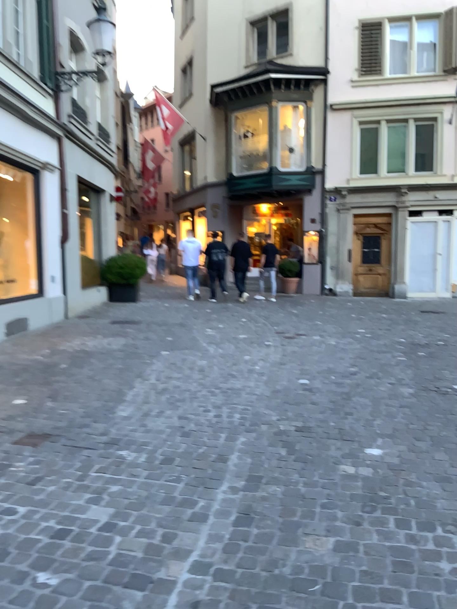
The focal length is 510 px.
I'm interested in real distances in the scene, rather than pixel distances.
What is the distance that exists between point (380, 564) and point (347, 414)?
1786mm

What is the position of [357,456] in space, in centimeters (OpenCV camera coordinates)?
(76, 93, 297)

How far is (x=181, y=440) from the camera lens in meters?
3.27

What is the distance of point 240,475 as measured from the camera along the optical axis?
2.77m

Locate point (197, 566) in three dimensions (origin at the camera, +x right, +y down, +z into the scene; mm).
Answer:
(-119, 1065, 2012)

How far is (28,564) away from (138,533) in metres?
0.45

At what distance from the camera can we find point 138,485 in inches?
104

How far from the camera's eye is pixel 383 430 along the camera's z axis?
133 inches

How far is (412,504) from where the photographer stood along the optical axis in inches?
95.0

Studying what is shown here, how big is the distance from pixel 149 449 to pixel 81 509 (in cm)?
74

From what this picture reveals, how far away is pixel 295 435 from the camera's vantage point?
334cm

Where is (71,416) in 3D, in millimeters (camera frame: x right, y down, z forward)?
(-1125, 854, 3656)

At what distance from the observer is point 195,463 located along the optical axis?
2.92 metres

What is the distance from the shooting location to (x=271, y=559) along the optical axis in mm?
2045

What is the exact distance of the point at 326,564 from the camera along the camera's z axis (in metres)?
2.00
